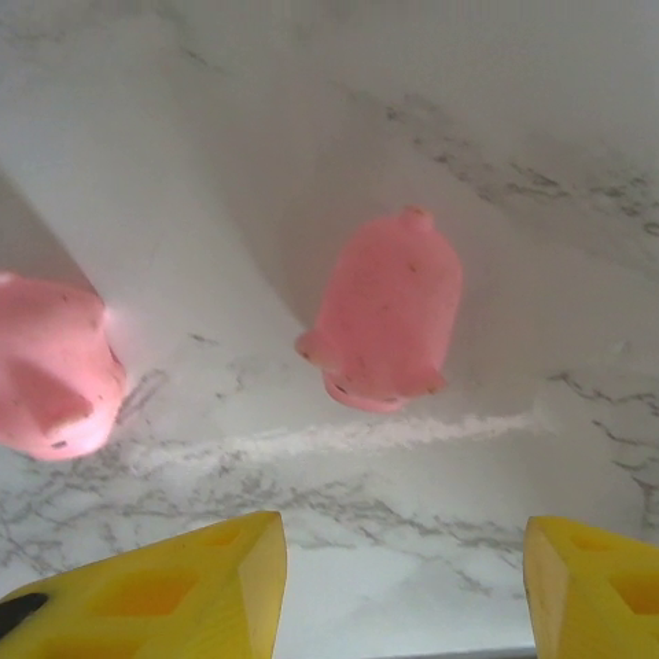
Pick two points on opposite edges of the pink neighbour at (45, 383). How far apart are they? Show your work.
Physical size ≈ 4.3 cm
Opposite edges: (45, 279), (45, 459)
Apparent size = 459 - 279 = 180 px
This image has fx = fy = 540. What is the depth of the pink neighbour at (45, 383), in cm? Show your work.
Depth = focal length × physical size / apparent size = 540 × 4.3 / 180 = 12.9 cm
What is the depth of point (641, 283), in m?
0.133
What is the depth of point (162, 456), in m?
0.150
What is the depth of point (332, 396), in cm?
13.2
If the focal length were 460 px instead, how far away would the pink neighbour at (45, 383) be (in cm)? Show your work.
Depth = focal length × physical size / apparent size = 460 × 4.3 / 180 = 11.0 cm
